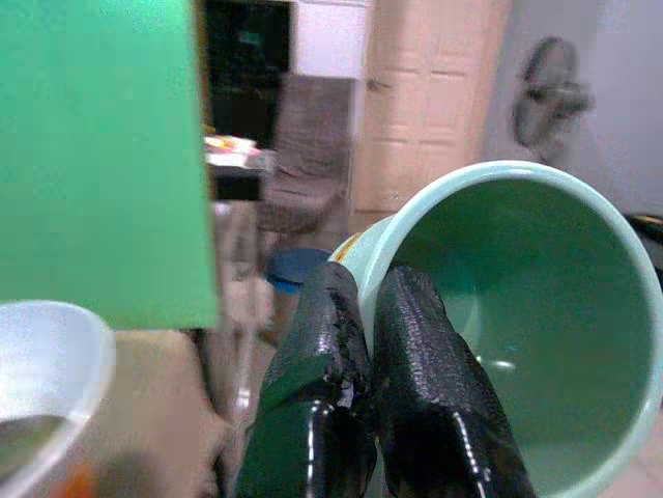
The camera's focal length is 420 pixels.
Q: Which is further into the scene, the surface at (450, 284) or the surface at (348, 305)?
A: The surface at (450, 284) is farther.
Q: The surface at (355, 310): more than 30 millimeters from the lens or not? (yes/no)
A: Yes
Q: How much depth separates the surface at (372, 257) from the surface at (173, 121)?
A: My estimate is 203 millimeters.
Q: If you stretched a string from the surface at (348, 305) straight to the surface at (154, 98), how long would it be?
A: My estimate is 268 millimeters.
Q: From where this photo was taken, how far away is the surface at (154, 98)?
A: That's 286 millimeters.
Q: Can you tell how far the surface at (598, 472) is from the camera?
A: 90 millimeters.
